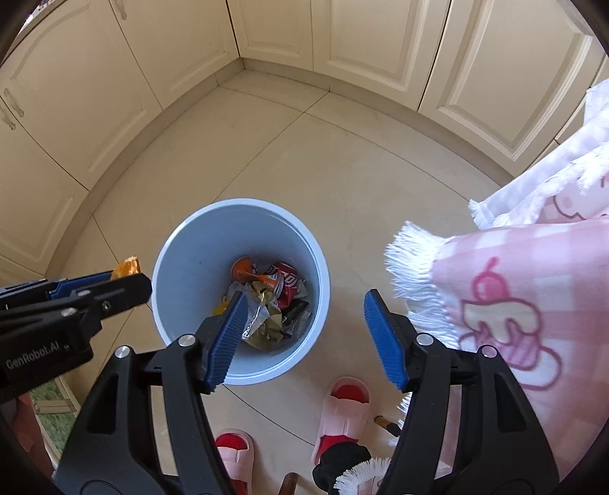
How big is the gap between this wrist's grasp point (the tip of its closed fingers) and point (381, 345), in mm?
53

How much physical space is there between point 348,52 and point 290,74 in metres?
0.327

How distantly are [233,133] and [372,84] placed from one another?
1.645 ft

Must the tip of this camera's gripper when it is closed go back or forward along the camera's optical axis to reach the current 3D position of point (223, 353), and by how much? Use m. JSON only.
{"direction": "back", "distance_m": 0.052}

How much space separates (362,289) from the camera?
520 mm

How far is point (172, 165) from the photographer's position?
69.4 centimetres

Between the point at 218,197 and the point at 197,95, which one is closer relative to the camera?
the point at 218,197

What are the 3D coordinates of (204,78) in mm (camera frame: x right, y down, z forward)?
(-433, -666, 764)

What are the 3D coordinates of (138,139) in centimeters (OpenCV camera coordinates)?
(-65.5, -37.2, 69.1)

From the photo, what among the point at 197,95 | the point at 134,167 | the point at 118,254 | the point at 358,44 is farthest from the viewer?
the point at 197,95

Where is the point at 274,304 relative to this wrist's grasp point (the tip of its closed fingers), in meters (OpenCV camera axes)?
(-0.055, 0.082, 0.259)

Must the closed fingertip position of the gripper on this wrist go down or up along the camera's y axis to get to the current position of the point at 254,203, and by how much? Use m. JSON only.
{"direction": "up", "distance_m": 0.079}

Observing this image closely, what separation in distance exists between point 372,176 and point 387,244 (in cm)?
20.3

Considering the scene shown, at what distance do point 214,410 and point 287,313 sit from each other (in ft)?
1.052

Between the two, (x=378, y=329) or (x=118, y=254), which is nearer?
(x=378, y=329)

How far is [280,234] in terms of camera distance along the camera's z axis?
35.7 cm

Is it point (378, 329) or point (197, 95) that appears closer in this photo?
point (378, 329)

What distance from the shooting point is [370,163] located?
64.9 centimetres

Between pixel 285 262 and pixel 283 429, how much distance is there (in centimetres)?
39.9

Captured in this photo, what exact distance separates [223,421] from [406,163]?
0.870 m

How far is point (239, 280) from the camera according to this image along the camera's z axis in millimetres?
438

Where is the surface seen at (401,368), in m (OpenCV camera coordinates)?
(0.031, 0.044, 0.064)

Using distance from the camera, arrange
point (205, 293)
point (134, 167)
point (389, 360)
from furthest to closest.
point (134, 167) → point (205, 293) → point (389, 360)

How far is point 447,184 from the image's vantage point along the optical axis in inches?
24.17

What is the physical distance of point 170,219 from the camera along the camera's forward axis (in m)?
0.615

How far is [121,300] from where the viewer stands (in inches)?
3.50

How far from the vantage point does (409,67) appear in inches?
19.92
